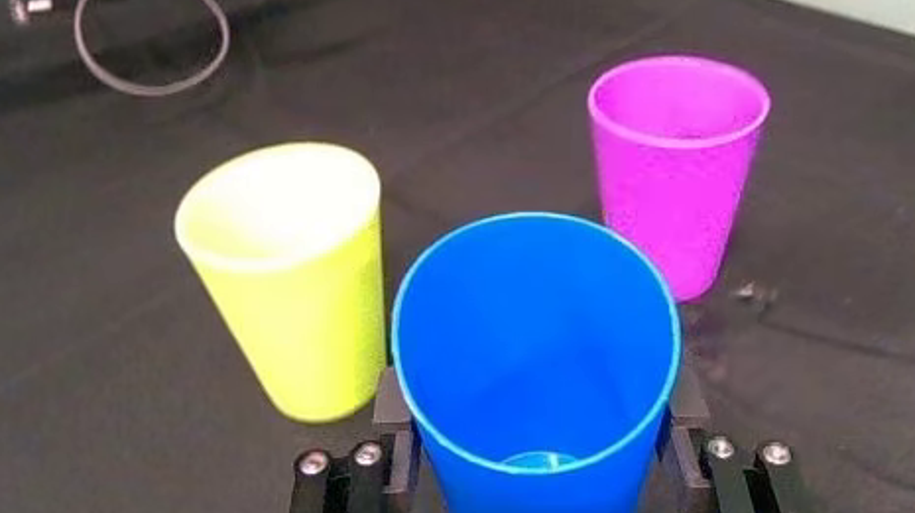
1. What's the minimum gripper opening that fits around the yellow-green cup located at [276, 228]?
52 millimetres.
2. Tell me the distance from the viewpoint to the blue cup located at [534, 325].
193 millimetres.
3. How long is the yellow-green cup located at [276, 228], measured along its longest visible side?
94 millimetres.
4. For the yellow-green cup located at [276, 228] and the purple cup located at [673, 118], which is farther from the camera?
The purple cup.
